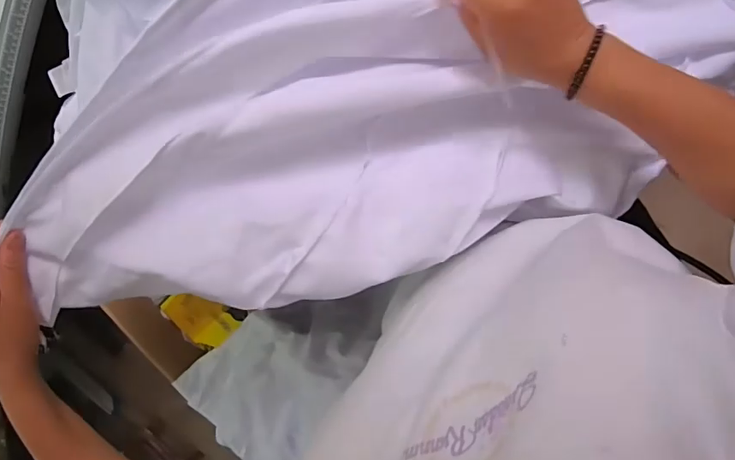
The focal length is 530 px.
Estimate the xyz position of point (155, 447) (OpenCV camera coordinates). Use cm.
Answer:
(-88.5, 92.2, 194.3)

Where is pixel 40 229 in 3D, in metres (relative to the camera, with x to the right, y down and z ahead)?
(-0.218, 0.006, 0.303)

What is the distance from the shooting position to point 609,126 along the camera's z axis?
37.4 centimetres

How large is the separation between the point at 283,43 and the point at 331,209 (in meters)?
0.11

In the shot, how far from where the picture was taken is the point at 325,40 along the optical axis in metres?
0.32

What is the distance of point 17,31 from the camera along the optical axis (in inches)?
20.04

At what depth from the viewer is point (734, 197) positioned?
28.6cm

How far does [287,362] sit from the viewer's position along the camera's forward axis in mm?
855

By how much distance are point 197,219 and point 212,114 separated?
68mm

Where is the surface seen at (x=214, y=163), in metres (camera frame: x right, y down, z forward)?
(-0.097, -0.040, 0.320)

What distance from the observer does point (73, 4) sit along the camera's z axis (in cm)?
42.2

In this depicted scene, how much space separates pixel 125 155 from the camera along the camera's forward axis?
30.3cm

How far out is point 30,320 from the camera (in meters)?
0.30

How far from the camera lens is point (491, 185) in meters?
0.35
